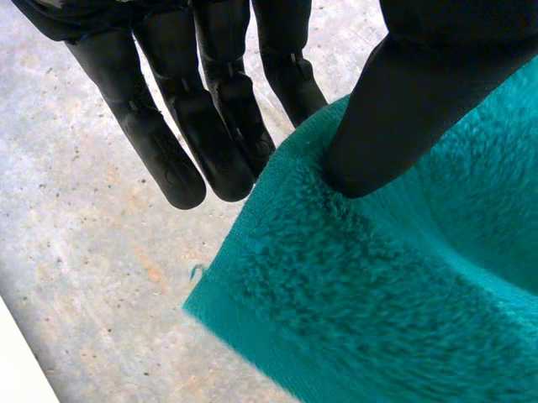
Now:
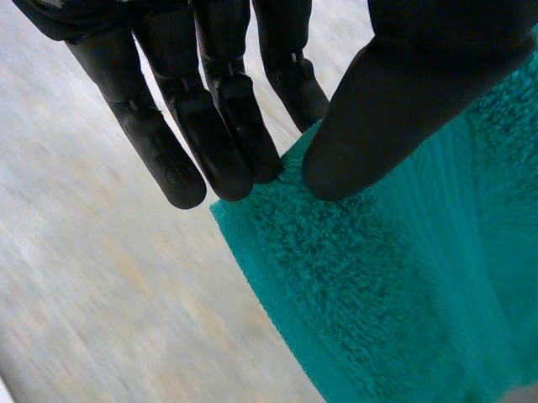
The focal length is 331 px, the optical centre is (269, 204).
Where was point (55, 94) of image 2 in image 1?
[94, 101]
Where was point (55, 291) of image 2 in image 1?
[91, 290]
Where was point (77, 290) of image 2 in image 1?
[111, 291]
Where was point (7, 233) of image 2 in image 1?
[45, 231]
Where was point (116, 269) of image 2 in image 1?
[149, 276]
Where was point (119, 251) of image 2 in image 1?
[152, 260]
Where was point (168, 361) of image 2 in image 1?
[193, 363]
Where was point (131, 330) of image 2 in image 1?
[160, 332]
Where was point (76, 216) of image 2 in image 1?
[112, 222]
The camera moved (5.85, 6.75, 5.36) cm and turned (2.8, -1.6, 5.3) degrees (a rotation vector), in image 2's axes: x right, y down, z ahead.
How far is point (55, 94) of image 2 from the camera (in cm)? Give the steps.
In image 1: (94, 101)
Lens distortion: small
Without the rotation = (94, 101) rotated by (-2.8, 1.6, -5.3) degrees = (100, 135)
Parallax in x = 100 − 55 = 45 px
Pixels from centre = 100 − 269 = -169 px
Depth = (focal length × move right − pixels from centre × move ahead) ÷ parallax = (331 × 5.85 − (-169) × 5.36) ÷ 45 = (1936.35 − (-905.84)) ÷ 45 = 2842.19 ÷ 45 = 63.2 cm
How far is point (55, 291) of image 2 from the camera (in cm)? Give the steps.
In image 1: (91, 290)
Lens distortion: small
Without the rotation = (91, 290) rotated by (-2.8, 1.6, -5.3) degrees = (110, 322)
Parallax in x = 110 − 55 = 55 px
Pixels from centre = 110 − 269 = -159 px
Depth = (focal length × move right − pixels from centre × move ahead) ÷ parallax = (331 × 5.85 − (-159) × 5.36) ÷ 55 = (1936.35 − (-852.24)) ÷ 55 = 2788.59 ÷ 55 = 50.7 cm
